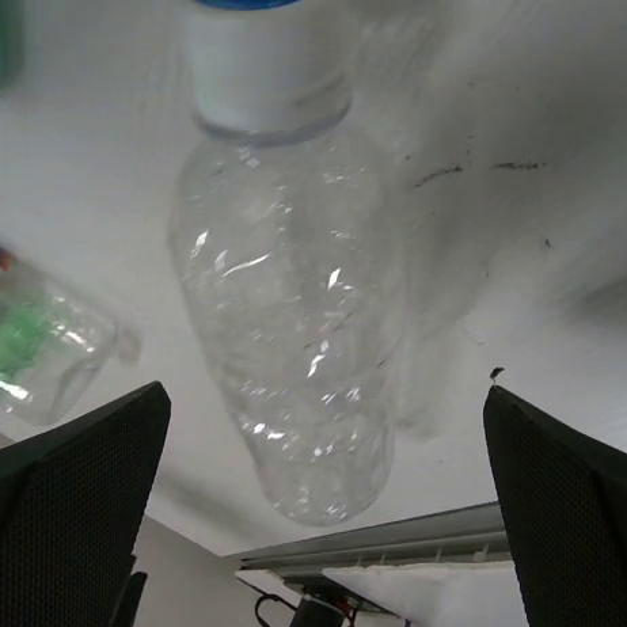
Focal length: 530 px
Which way is the bottle at [285, 243] from the fingertips, left or right, and how far in inches?

left by 0.6

Along the approach vector, what's the offset from the TCP to the bottle at [285, 243] in inches? Number only.

2.4

